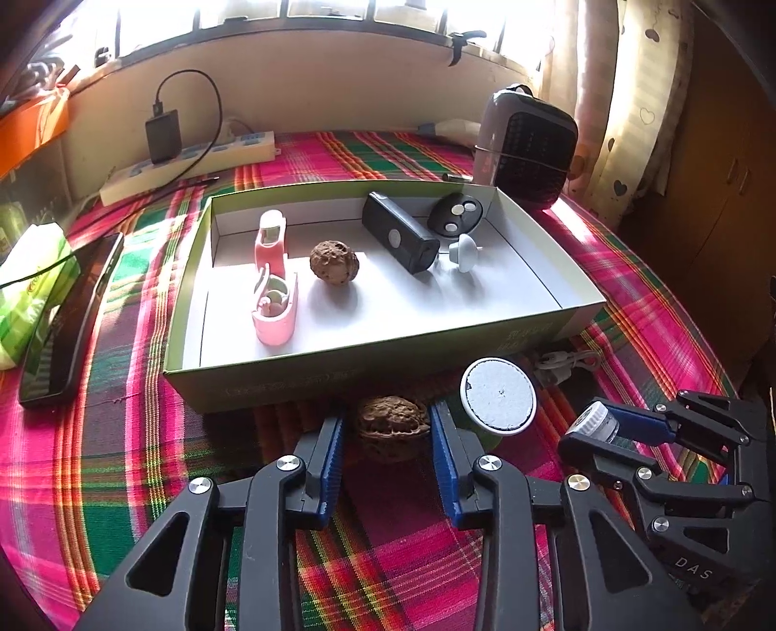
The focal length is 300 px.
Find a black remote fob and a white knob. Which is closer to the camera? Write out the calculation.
Black remote fob: at (456, 213), depth ≈ 21.3 cm
White knob: at (462, 253), depth ≈ 18.6 cm
Depths: 18.6 < 21.3
Closer to the camera: white knob
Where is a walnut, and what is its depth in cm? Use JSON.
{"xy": [392, 425], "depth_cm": 10.3}
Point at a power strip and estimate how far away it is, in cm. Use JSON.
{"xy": [237, 152], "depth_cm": 28.2}
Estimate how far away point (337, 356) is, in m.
0.108
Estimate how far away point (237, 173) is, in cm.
28.1
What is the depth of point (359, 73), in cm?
35.7
